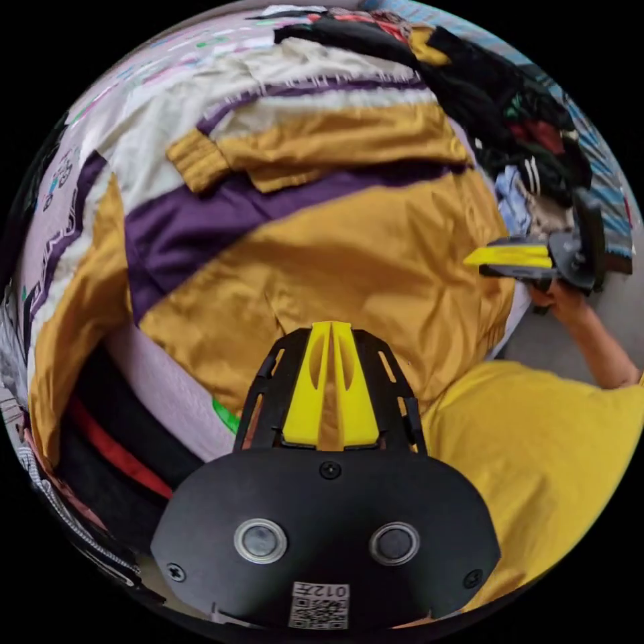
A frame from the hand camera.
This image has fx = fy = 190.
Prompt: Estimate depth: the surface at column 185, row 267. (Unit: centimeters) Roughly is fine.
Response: Somewhere near 18 cm.

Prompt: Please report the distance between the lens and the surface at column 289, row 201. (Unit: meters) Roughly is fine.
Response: The surface at column 289, row 201 sits about 0.20 m away.

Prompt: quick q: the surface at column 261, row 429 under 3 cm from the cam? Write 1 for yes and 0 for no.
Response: 0

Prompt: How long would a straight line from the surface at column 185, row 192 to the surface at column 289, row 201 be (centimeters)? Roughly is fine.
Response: Approximately 15 cm.

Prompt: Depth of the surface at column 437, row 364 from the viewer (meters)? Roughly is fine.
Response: It's 0.26 m away.

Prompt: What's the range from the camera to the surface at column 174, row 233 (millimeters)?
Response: Looks like 169 mm.

